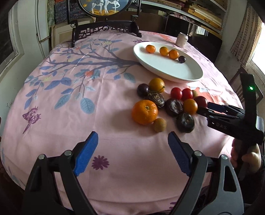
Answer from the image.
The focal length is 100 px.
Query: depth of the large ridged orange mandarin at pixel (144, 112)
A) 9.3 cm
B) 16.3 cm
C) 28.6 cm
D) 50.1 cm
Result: B)
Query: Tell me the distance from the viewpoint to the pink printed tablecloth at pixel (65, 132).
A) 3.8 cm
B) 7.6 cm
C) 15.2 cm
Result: C)
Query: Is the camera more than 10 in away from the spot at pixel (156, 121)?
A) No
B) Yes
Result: A)
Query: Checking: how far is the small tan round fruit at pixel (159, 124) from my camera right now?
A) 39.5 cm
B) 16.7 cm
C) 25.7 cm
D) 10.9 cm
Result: B)
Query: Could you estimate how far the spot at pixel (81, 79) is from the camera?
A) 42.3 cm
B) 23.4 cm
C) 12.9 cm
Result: B)
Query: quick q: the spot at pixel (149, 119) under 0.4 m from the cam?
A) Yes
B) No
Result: A)
